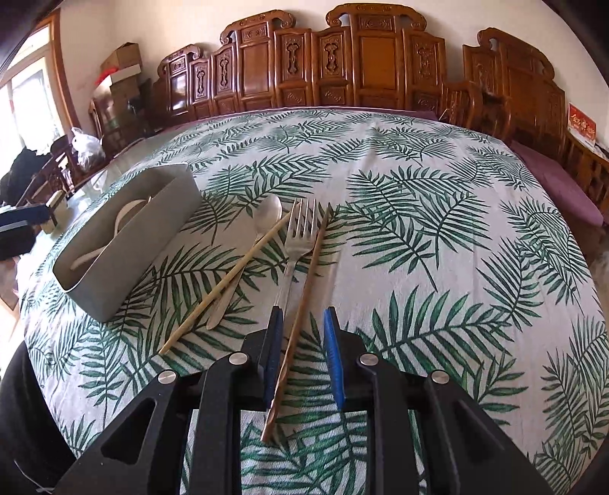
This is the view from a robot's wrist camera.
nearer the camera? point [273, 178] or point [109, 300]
Point [109, 300].
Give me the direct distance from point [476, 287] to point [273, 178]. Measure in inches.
10.1 inches.
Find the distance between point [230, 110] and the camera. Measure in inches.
48.6 inches.
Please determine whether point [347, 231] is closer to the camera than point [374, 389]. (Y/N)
N.
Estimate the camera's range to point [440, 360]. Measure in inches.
4.7 inches.
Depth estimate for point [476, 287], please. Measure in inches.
5.9 inches.
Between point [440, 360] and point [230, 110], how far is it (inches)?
62.9 inches.
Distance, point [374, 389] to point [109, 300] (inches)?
8.9 inches.
